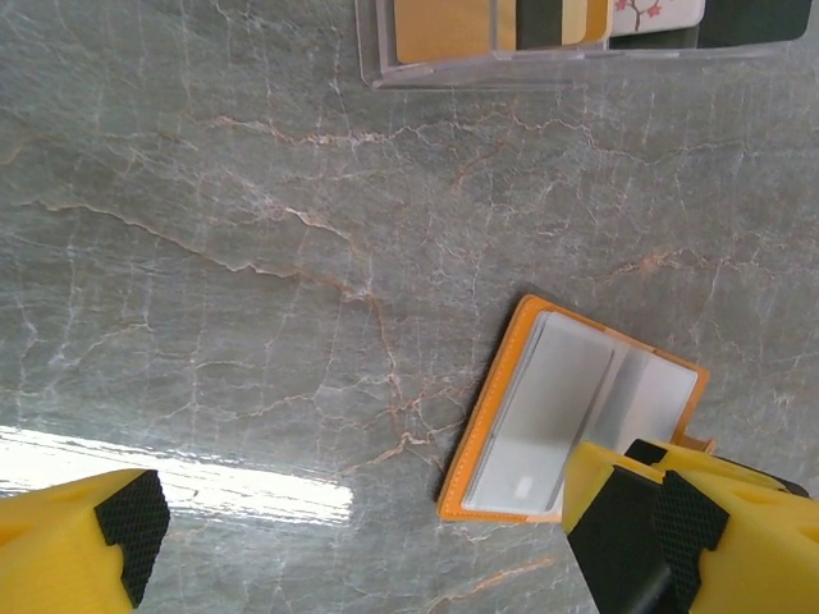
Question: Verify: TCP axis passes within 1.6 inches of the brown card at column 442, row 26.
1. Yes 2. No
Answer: 2

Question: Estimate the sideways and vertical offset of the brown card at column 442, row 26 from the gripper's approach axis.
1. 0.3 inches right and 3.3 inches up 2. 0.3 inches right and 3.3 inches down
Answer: 1

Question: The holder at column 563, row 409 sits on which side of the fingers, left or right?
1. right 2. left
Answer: 1

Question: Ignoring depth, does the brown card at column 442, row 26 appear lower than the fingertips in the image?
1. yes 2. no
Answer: 2

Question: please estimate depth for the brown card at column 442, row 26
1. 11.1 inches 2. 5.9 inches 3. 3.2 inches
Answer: 2

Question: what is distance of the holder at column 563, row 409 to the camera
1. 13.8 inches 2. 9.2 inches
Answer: 2

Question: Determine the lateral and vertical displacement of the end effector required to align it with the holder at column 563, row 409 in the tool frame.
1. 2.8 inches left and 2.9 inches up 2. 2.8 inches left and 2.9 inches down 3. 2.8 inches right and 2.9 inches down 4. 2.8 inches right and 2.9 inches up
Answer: 3

